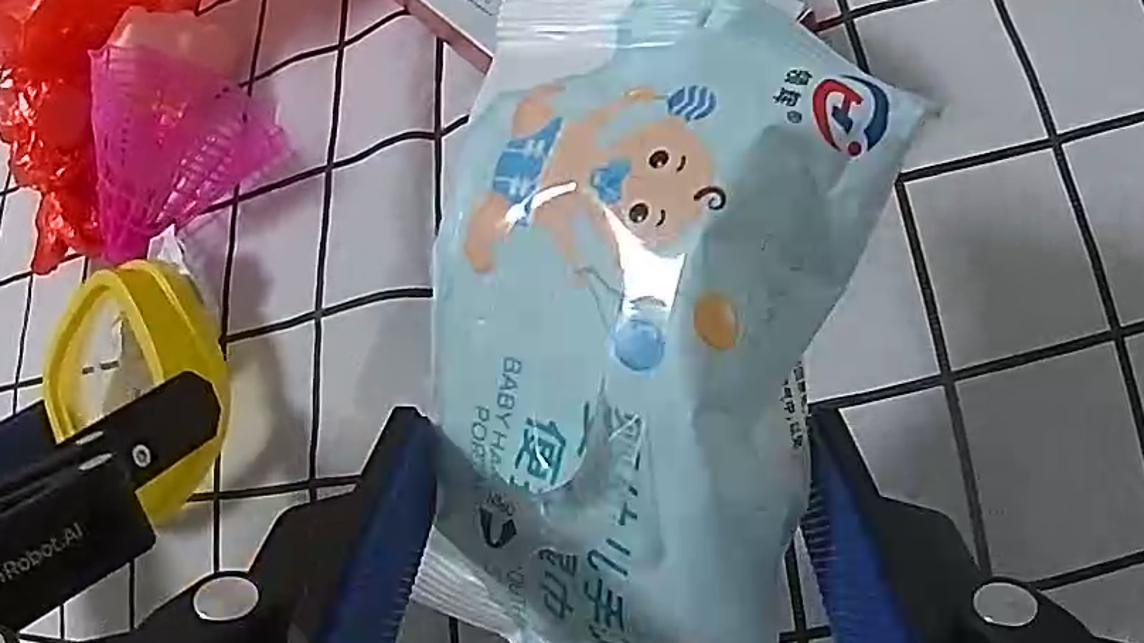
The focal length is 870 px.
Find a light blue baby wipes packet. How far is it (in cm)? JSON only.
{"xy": [676, 172], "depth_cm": 10.1}
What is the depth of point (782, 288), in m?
0.101
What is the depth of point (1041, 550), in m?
0.151
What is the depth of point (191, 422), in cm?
19.8
